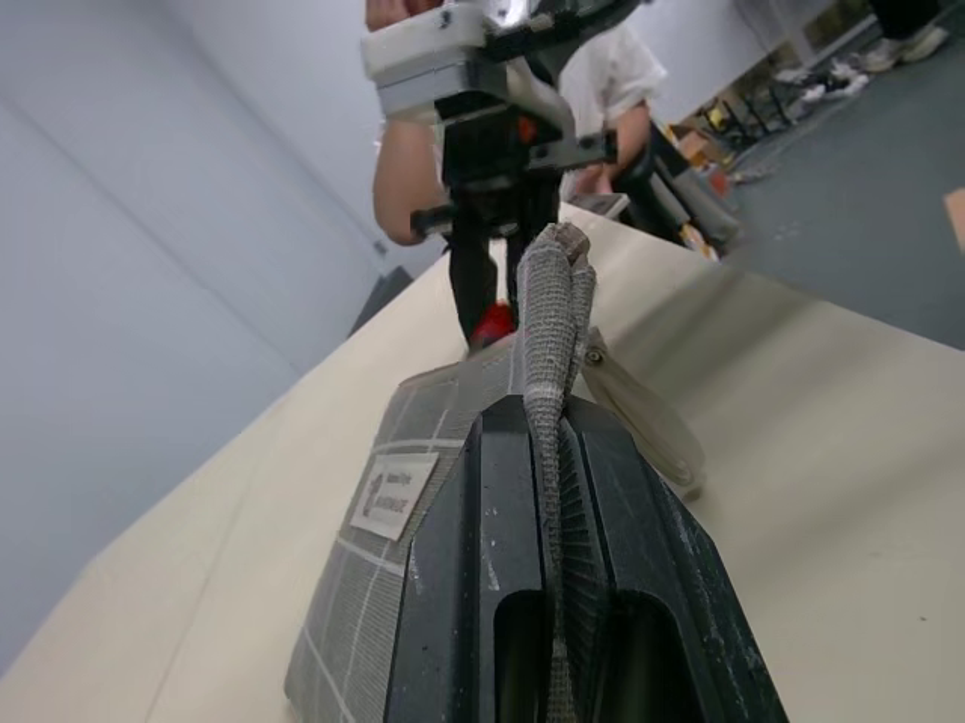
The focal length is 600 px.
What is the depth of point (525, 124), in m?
0.237
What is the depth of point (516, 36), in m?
0.182
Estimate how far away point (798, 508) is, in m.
0.159
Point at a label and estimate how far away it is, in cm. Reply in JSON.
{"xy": [397, 481], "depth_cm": 20.2}
